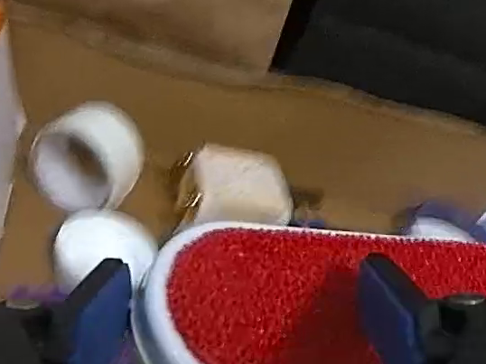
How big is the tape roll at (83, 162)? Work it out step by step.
Actual size ~ 4.4 cm
Opposite edges: (63, 116), (114, 206)
Size in pixels = sqrt((114 - 63)**2 + (206 - 116)**2) = 103 px
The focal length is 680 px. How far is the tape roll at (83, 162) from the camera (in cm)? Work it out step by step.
Distance from the camera = focal length * actual size / size in pixels = 680 * 4.4 / 103 = 29.0 cm
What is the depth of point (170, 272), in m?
0.15
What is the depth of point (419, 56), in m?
0.48
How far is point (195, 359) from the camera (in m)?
0.14
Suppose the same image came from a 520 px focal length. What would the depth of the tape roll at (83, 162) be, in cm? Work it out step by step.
Distance from the camera = focal length * actual size / size in pixels = 520 * 4.4 / 103 = 22.2 cm
